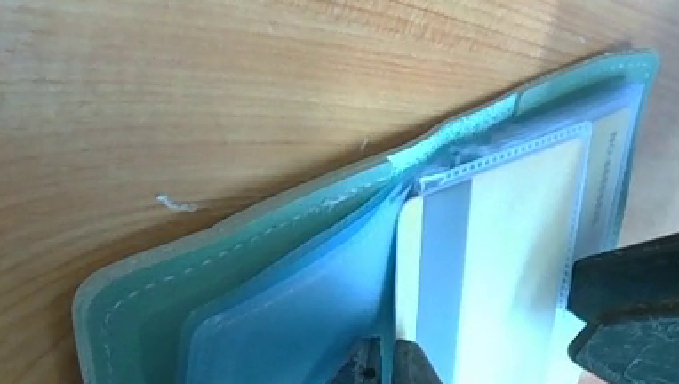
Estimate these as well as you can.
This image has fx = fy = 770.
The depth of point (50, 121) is 3.6 inches.
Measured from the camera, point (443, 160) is 5.7 inches away.
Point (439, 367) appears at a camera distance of 6.3 inches.
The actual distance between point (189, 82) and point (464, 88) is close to 2.5 inches.
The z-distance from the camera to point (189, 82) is 4.1 inches.
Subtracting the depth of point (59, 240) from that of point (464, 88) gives 2.1 inches.
